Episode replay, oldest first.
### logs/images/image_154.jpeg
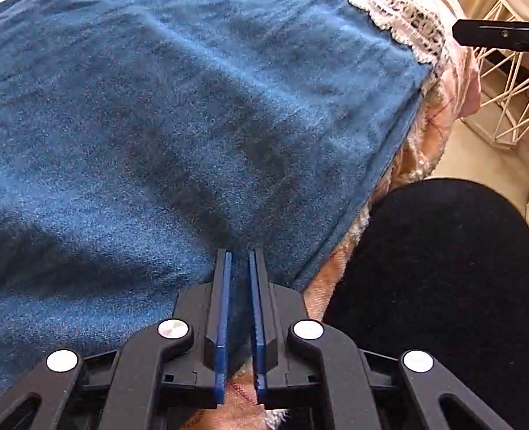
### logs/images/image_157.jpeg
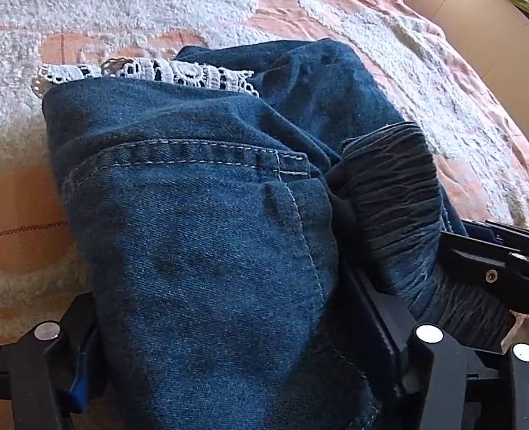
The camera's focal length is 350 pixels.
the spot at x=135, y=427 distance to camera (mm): 72
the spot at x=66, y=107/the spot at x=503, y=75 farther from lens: spot at x=503, y=75
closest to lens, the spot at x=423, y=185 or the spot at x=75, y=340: spot at x=75, y=340
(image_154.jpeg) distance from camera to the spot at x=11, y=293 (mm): 86
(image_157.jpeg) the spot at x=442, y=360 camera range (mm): 68
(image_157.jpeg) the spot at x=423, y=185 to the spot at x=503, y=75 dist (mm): 1666
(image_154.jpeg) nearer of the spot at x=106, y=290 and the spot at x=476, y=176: spot at x=106, y=290
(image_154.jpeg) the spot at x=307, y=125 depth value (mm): 142
